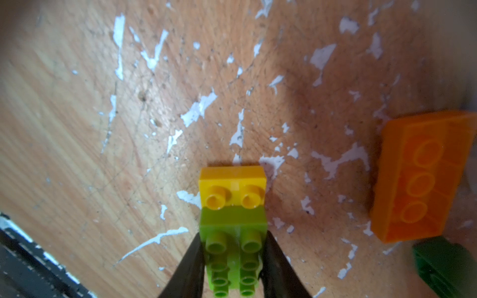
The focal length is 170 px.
The gap from the gripper tips to the green brick at (x=232, y=228) is around 2.3 centimetres.
